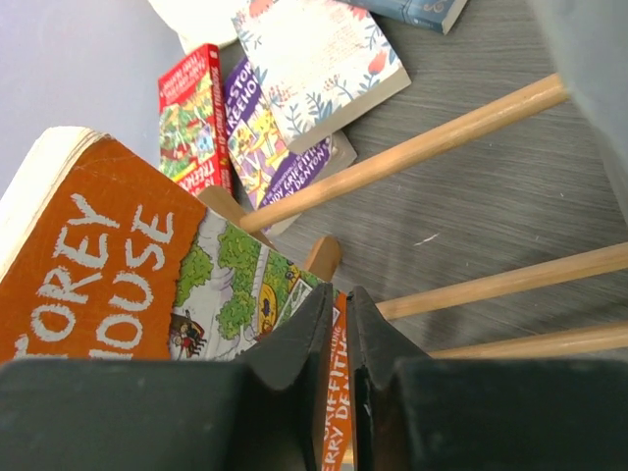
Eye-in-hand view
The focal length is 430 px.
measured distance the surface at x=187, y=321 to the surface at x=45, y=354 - 2 in.
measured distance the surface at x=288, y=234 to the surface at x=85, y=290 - 13 in.
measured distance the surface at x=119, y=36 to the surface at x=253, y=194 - 14 in.
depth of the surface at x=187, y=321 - 7 in.
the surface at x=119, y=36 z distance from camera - 25 in.
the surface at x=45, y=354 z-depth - 5 in.
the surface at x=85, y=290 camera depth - 5 in.
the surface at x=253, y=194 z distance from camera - 19 in.
